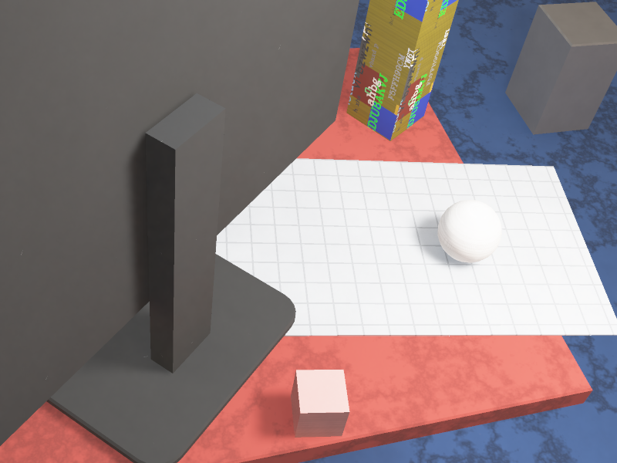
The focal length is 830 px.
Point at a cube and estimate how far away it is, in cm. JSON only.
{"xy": [319, 403], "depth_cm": 70.0}
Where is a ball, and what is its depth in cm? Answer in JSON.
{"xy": [470, 231], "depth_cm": 83.7}
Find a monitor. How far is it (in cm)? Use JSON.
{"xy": [147, 201], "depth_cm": 59.2}
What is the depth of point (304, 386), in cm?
70.9
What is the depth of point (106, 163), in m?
0.524
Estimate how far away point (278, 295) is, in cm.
80.9
